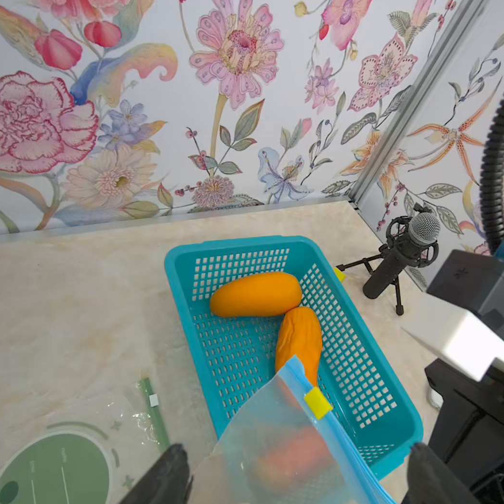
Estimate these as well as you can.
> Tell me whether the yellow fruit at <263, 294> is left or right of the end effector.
left
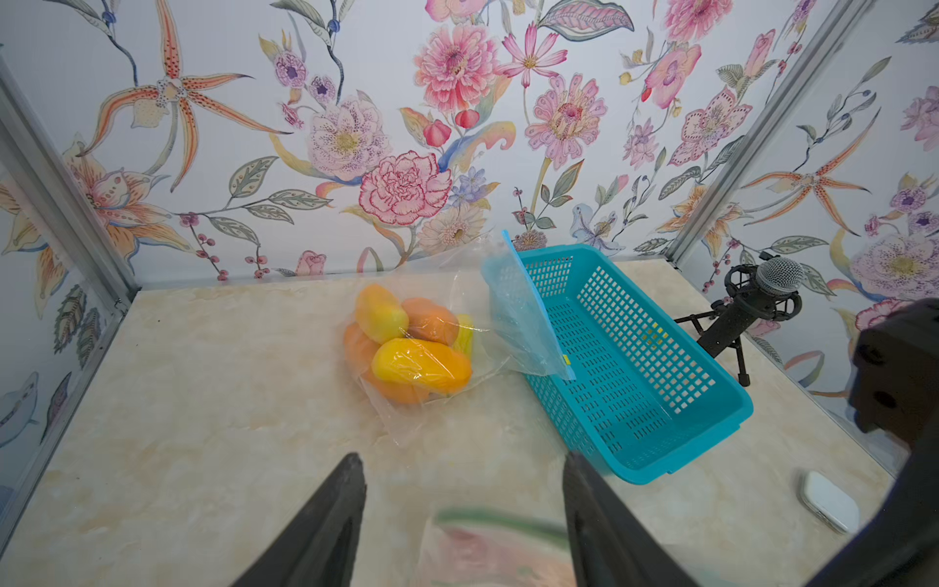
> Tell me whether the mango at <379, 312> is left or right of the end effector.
left
